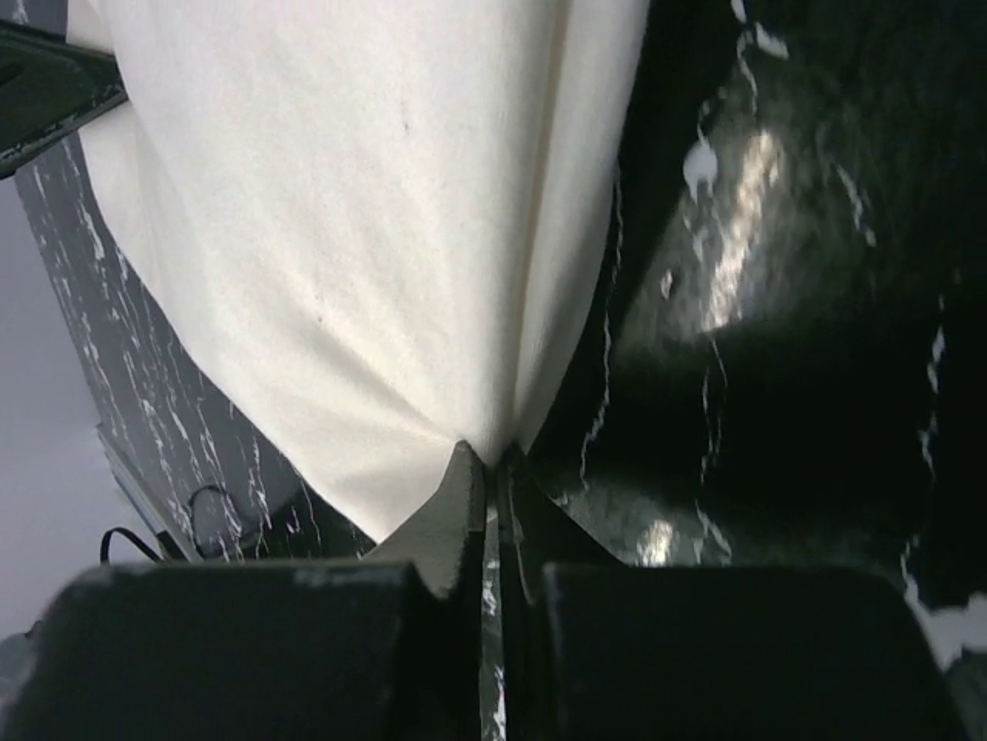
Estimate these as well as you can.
Q1. In the left-right direction, how far is the cloth at column 355, row 193 from the fingers? Round it. Reply in plain English.
A1. My estimate is 3 centimetres to the left.

Q2. Depth estimate for the cloth at column 355, row 193, please. Round it. Reply in plain English.
A2. I'd estimate 15 centimetres.

